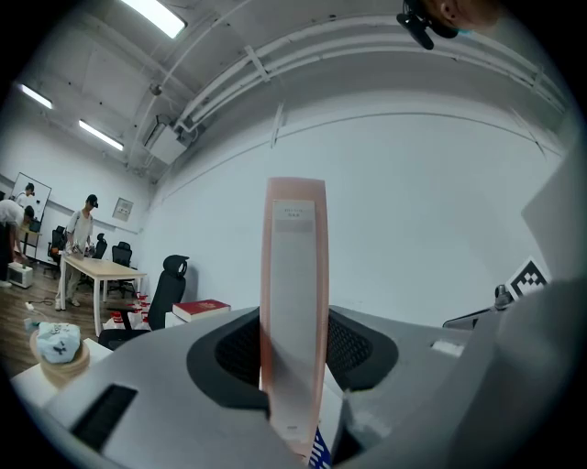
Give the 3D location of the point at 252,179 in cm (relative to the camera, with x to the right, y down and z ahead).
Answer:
(-29.0, -40.1, 93.5)

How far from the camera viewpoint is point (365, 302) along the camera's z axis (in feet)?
1.536

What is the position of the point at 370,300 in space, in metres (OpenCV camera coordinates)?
(0.294, 0.250, 0.463)

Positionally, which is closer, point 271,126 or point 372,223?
point 372,223

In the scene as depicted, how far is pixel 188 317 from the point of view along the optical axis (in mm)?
471

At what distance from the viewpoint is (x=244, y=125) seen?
4.653ft

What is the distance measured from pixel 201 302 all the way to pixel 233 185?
2.848 ft

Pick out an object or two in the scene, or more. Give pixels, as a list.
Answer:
- blue holder (318,450)

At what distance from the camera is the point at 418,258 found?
1.393 feet

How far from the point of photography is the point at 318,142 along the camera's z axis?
0.779 metres

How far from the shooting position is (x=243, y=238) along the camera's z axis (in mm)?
814

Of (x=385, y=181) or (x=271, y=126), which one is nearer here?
(x=385, y=181)

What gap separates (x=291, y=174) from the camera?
2.620ft

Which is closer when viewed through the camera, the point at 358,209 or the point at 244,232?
the point at 358,209

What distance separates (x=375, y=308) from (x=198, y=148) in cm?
308.6

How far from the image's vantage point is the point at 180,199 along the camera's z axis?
1.555m

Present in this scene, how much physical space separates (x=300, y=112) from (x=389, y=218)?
123.6cm

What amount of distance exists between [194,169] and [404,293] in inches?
100.28
